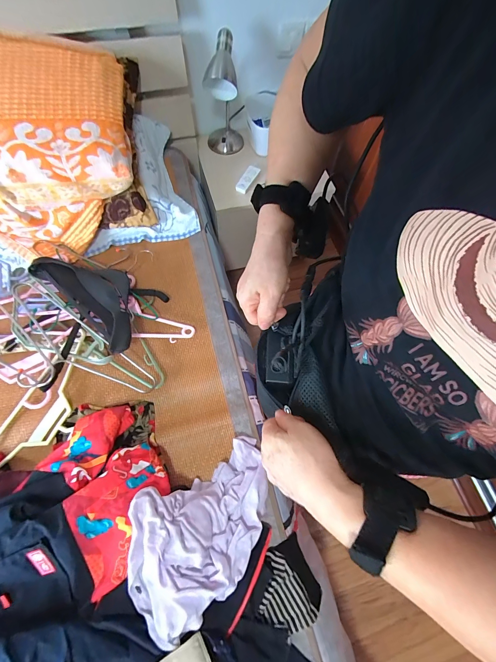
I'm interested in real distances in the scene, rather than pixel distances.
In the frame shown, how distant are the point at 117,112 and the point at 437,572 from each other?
1000mm

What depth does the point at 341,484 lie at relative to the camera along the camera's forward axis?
0.23 metres

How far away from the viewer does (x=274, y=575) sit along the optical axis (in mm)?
553

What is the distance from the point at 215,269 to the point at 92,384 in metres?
0.45

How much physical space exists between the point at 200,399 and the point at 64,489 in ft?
1.00

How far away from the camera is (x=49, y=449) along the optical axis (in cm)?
65.1

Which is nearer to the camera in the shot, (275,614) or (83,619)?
(83,619)

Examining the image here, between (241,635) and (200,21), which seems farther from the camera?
(200,21)

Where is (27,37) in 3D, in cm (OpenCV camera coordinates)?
(-55.7, -74.1, 73.9)

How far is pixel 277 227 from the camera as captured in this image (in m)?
0.31

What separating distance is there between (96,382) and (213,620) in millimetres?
526

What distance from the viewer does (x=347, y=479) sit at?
0.24 meters

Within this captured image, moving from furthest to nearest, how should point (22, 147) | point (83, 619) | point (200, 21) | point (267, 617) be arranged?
point (200, 21) > point (22, 147) > point (267, 617) > point (83, 619)

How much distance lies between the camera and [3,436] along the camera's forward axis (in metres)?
0.65

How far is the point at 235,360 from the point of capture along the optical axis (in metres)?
0.74

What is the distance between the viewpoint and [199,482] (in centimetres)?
62.2

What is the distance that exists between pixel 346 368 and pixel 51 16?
1.02 metres

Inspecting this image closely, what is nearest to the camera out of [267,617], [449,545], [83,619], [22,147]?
[449,545]

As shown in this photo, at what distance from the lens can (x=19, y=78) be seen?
0.68m

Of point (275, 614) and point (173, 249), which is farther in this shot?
point (173, 249)

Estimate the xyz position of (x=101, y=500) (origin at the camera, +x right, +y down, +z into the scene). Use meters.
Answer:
(-0.259, 0.299, 0.517)

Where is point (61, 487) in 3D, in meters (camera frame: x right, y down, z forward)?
(-0.343, 0.287, 0.536)

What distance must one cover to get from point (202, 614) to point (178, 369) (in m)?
0.45
